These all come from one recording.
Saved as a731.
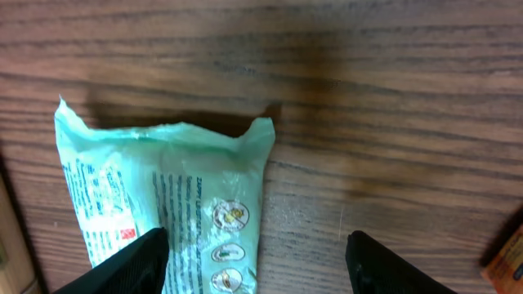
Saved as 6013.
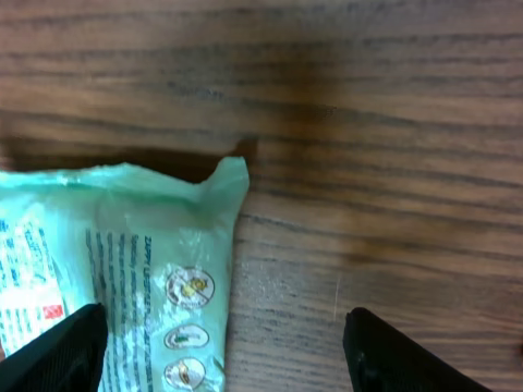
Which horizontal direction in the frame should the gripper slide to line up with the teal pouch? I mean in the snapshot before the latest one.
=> Left.
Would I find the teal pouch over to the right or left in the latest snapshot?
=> Left.
